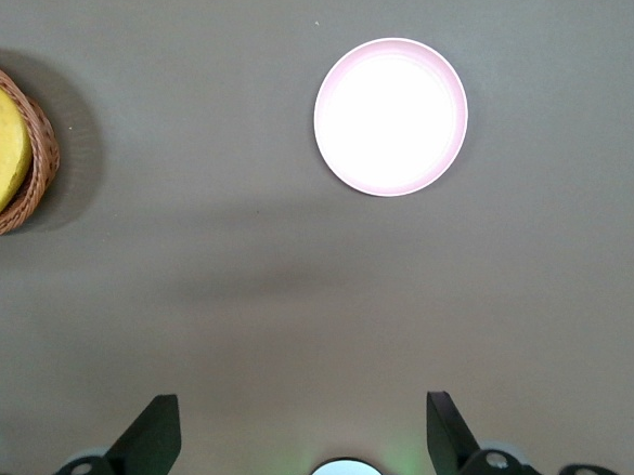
Distance from camera: which is greater, point (465, 382) or point (538, 122)? Format: JSON
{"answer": "point (465, 382)"}
Which lies at the greater depth: point (406, 116) or point (92, 444)? Format: JSON
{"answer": "point (92, 444)"}
What is the distance between the camera and point (621, 259) in metres? Format: JSON
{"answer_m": 0.573}
Is point (169, 77) more distant from the camera than 0.3 metres? Format: JSON
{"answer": true}
Need depth of point (175, 64) from the camera. Report lengths in metres. Format: JSON
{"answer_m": 0.571}
